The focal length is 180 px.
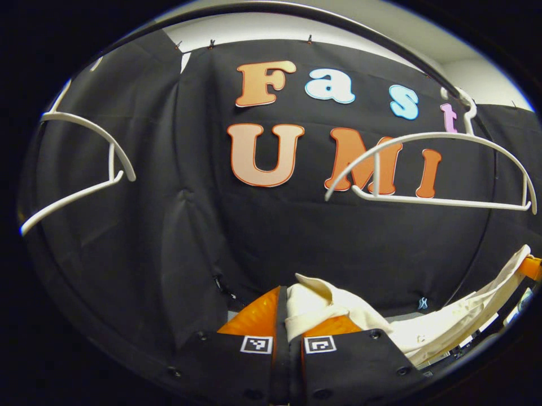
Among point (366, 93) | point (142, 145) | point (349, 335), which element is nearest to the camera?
point (349, 335)

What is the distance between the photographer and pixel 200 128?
808mm

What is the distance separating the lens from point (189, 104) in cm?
73.5

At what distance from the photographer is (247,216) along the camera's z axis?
0.895 m

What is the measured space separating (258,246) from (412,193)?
90.0 centimetres

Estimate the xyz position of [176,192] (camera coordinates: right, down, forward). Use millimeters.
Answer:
(-461, -61, 799)

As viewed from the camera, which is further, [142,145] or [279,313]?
[142,145]

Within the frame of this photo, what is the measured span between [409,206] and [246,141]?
91.8 cm

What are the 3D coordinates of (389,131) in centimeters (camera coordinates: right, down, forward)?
(56.3, -40.5, 67.5)

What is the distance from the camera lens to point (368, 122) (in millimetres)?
681

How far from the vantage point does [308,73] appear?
65.9 cm

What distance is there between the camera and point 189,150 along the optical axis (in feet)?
2.650

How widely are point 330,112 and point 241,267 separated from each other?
1.068 m

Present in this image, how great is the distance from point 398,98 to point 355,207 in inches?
28.83

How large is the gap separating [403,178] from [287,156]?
60.5cm

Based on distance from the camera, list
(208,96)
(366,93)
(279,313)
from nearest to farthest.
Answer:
1. (279,313)
2. (366,93)
3. (208,96)

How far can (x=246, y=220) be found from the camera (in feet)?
2.959

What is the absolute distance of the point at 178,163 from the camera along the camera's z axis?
78.7 centimetres

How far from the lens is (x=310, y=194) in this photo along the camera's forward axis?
808mm

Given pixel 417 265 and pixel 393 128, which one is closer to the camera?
pixel 393 128

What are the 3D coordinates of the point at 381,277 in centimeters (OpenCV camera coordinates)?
(69.1, 54.2, 90.4)

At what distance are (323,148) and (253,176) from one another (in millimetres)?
348

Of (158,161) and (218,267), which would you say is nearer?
(158,161)
